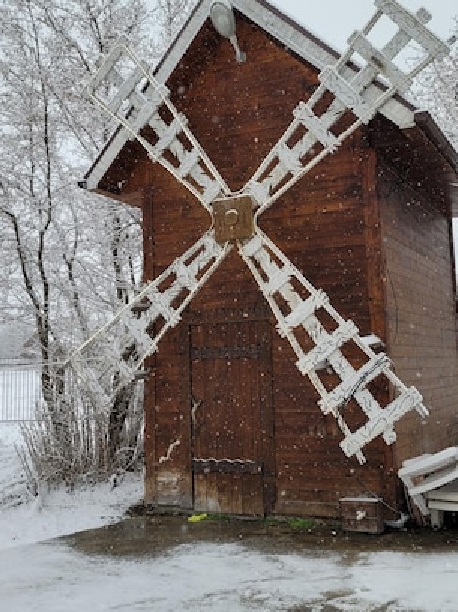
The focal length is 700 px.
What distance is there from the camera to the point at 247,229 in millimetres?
8099

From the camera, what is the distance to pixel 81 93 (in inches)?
491

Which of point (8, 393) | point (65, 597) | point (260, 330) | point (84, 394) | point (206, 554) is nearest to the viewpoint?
point (65, 597)

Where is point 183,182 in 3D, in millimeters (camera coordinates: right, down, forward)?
(-552, -1513, 8498)

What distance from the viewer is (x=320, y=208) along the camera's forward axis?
8332mm

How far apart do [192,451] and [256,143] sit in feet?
13.2

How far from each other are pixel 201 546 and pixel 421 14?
19.7 feet

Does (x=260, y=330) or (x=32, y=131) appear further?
(x=32, y=131)

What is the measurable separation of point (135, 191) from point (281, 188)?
2845mm

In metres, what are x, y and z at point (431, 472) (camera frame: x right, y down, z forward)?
(2.28, 1.87, 7.89)

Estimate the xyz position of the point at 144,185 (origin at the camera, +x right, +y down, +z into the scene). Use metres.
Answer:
(-1.18, -1.69, 9.75)

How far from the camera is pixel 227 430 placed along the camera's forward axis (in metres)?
8.83

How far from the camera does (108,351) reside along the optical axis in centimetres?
873

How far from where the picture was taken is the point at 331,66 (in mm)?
7440

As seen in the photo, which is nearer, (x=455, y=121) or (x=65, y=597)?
(x=65, y=597)

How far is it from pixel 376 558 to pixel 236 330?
3.25 m

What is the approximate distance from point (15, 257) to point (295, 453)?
6.61 meters

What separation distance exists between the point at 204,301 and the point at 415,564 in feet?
13.5

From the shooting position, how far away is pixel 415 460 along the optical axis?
7777 millimetres

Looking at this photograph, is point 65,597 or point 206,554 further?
point 206,554

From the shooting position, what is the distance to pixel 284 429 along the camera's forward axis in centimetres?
842

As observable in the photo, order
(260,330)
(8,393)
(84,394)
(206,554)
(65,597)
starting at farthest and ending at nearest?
(8,393) > (84,394) > (260,330) > (206,554) > (65,597)

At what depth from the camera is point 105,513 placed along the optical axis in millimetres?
9622
